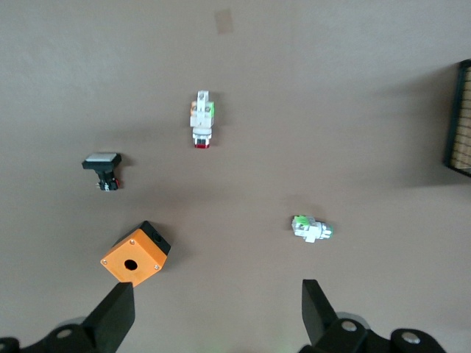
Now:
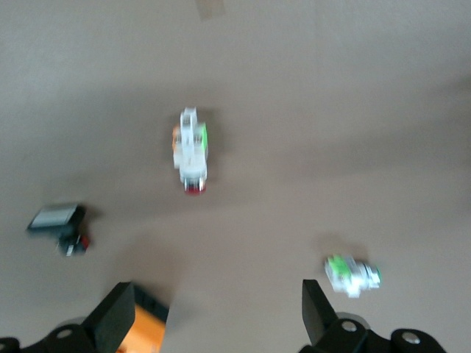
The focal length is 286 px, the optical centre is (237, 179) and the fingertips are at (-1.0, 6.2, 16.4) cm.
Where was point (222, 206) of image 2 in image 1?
[220, 163]
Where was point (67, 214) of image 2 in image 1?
[110, 156]
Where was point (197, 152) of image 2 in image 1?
[206, 117]
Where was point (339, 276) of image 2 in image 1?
[300, 226]
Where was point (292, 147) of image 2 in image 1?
[272, 125]
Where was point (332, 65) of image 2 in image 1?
[301, 71]
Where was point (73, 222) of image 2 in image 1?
[113, 163]
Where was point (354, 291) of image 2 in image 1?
[310, 237]
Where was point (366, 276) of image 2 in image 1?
[321, 229]
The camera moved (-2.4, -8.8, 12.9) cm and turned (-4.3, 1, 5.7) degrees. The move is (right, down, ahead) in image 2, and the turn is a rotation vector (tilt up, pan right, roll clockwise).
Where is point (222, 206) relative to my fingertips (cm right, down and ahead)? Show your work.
In image 1: (220, 163)
Lens distortion: small
Corrected for the turn = (220, 163) rotated by (4.3, -1, -5.7) degrees = (212, 143)
Shift in y = 143 - 206 = -63 px
Pixels from centre = 143 - 179 = -36 px
Depth = (focal length * move down - pixels from centre * move ahead) / shift = (286 * (-8.8) - (-36) * 12.9) / (-63) = (-2516.8 - (-464.4)) / (-63) = -2052.4 / (-63) = 32.6 cm
Right of the camera = (x - centre x) * depth / focal length = (222 - 237) * 32.6 / 286 = -1.7 cm
Down from the camera = (y - centre y) * depth / focal length = (206 - 179) * 32.6 / 286 = 3.1 cm
From the fingertips = (right, down, depth) - fingertips = (-1.7, 3.1, 32.6) - (-1.0, 6.2, 16.4) = (-0.7, -3.1, 16.2) cm
Between the fingers? no
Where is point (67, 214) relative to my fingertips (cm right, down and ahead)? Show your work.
In image 1: (110, 156)
Lens distortion: small
Corrected for the turn = (110, 156) rotated by (4.3, -1, -5.7) degrees = (100, 147)
Shift in y = 147 - 214 = -67 px
Pixels from centre = 147 - 179 = -32 px
Depth = (focal length * move down - pixels from centre * move ahead) / shift = (286 * (-8.8) - (-32) * 12.9) / (-67) = (-2516.8 - (-412.8)) / (-67) = -2104 / (-67) = 31.4 cm
Right of the camera: about -18.9 cm
Down from the camera: about 3.9 cm
From the fingertips = (right, down, depth) - fingertips = (-18.9, 3.9, 31.4) - (-1.0, 6.2, 16.4) = (-17.9, -2.3, 15.0) cm
Between the fingers? no
